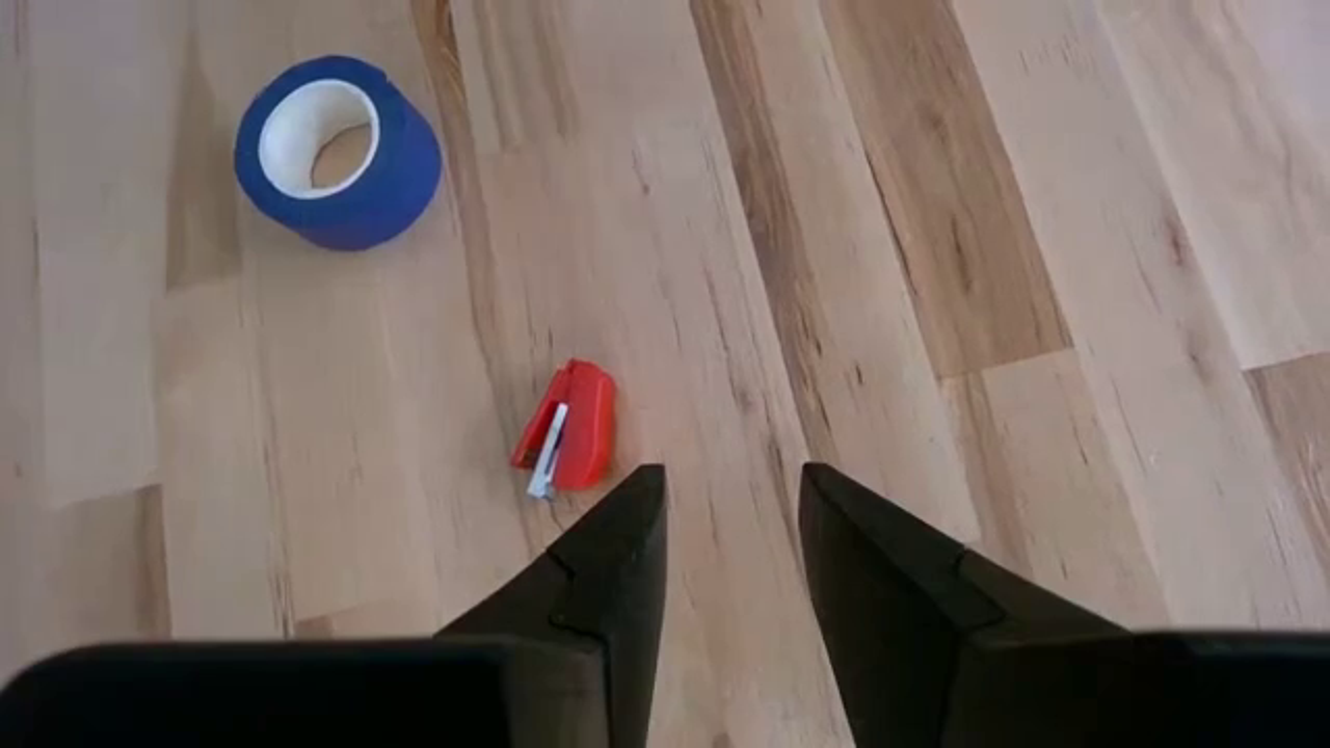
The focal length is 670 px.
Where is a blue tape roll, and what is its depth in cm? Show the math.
Position in the image: (335, 94)
Opposite edges: (267, 87), (407, 227)
Apparent size = √((407 − 267)² + (227 − 87)²) = 198 px
Actual size ≈ 6.6 cm
Depth = focal length × actual size / apparent size = 670 × 6.6 / 198 = 22.3 cm
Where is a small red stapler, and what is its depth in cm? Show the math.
Position in the image: (566, 447)
Opposite edges: (541, 497), (603, 372)
Apparent size = √((603 − 541)² + (497 − 372)²) = 140 px
Actual size ≈ 4.3 cm
Depth = focal length × actual size / apparent size = 670 × 4.3 / 140 = 20.6 cm
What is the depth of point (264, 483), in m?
0.231
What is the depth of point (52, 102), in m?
0.269
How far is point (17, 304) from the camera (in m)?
0.254
